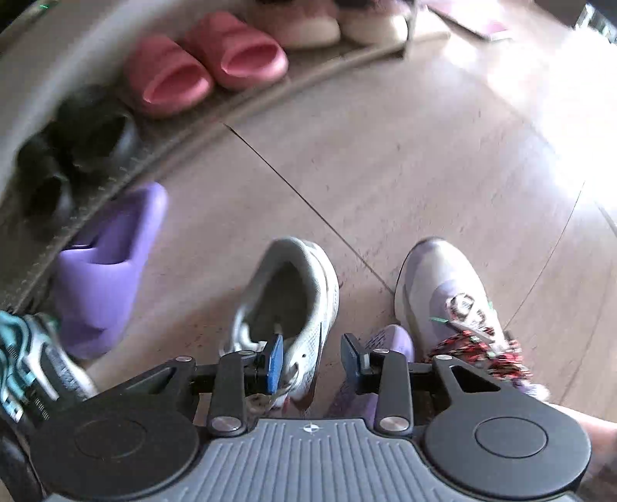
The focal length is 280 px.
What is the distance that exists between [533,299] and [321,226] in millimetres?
287

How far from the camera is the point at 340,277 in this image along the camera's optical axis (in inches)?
11.97

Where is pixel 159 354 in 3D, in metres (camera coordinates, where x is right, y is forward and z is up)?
(-0.173, 0.280, -0.097)

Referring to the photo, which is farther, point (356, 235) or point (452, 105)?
point (452, 105)

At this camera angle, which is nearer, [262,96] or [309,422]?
[309,422]

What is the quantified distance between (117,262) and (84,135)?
0.181 metres

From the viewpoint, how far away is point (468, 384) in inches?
2.81

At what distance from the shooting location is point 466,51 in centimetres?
46.2

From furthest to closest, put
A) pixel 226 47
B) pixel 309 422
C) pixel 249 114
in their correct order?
pixel 249 114 → pixel 226 47 → pixel 309 422

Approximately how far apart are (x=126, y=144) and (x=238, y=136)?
0.160 metres

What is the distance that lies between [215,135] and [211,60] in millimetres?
110

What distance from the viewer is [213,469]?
42 millimetres

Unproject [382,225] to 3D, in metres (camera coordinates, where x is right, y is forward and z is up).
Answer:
(0.078, 0.323, 0.049)

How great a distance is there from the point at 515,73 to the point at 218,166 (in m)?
0.708

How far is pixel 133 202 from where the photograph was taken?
0.313 meters

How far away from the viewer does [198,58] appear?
0.303 m

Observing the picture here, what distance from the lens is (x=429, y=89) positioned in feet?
1.328

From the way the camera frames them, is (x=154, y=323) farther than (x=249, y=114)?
No

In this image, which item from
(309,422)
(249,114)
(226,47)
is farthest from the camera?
(249,114)

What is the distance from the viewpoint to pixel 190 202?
0.339m

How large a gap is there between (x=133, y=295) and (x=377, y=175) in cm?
33.8

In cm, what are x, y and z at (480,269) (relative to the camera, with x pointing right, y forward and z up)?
(19.7, 30.3, -0.2)

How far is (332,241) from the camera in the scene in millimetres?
317
